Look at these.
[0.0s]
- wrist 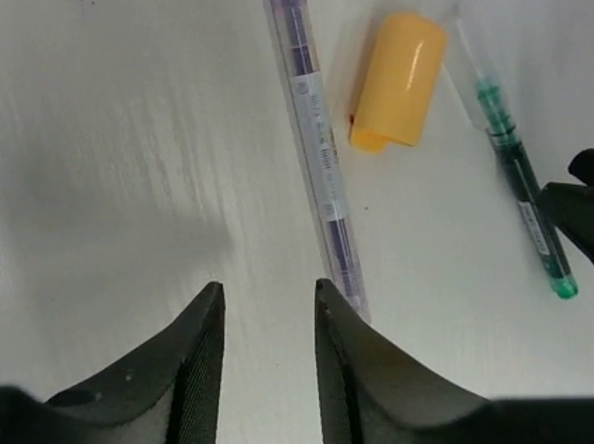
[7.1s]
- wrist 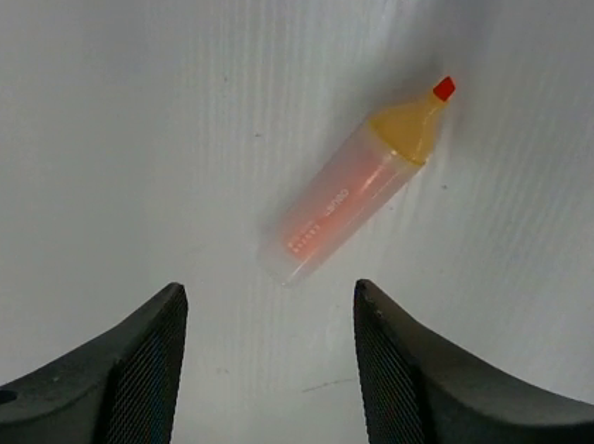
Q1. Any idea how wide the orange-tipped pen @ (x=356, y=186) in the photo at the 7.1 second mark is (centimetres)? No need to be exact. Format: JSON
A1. {"value_cm": 2}

